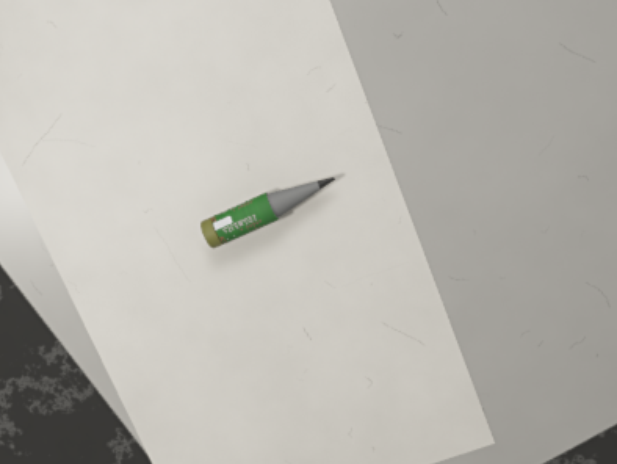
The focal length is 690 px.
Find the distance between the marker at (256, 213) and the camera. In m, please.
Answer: 0.416 meters
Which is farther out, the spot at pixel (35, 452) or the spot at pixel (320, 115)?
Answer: The spot at pixel (35, 452)
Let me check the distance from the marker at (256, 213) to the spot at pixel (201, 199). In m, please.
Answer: 0.041 meters
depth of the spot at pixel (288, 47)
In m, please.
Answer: 0.415 meters
